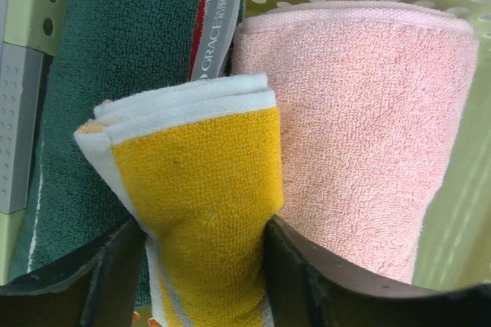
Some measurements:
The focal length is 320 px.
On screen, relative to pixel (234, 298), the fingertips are higher.
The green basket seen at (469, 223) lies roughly 0.182 m from the fingertips.
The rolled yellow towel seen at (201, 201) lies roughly 0.043 m from the fingertips.
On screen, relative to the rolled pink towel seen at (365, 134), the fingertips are lower.
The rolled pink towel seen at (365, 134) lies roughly 0.079 m from the fingertips.
